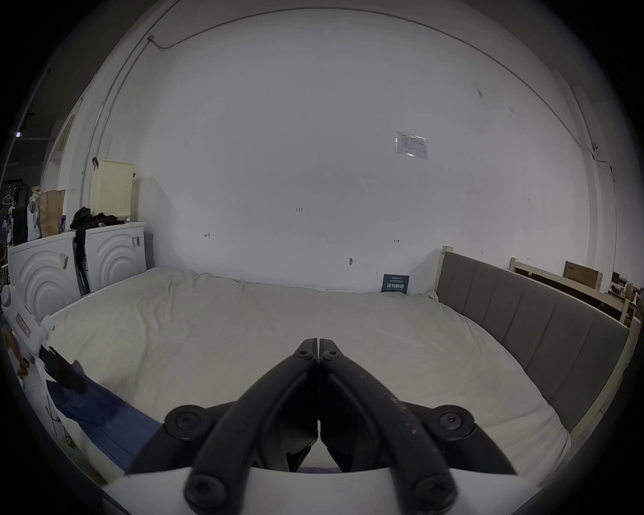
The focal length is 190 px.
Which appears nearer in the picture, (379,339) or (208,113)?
(379,339)

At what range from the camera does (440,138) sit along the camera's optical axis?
0.975 metres

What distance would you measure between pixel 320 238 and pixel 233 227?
567 mm

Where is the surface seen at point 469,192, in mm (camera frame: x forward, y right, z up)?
(1034, 1043, 467)

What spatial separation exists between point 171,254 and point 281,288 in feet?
3.242

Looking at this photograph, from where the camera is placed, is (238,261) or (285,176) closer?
(285,176)

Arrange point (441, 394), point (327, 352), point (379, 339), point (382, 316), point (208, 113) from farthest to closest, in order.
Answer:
point (208, 113)
point (382, 316)
point (379, 339)
point (441, 394)
point (327, 352)

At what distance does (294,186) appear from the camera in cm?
108.3

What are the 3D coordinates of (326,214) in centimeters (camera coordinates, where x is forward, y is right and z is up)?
(110.8, 2.7, 25.9)

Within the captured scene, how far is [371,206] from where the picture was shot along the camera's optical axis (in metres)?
1.090

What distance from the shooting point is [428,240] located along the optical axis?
1.113 metres

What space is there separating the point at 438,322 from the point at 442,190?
845 millimetres

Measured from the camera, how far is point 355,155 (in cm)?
103.4

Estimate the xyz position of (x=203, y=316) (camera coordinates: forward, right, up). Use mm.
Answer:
(634, -468, -230)

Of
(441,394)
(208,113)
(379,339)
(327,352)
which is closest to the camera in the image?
(327,352)

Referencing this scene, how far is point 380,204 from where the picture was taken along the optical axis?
108.5cm

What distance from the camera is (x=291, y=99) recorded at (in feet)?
3.161

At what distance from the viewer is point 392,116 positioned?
966 millimetres

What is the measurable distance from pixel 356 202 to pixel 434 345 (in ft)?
2.809

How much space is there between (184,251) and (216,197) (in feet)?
1.598

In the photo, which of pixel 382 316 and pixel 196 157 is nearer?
pixel 382 316

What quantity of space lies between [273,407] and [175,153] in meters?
1.740

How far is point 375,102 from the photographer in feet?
3.114
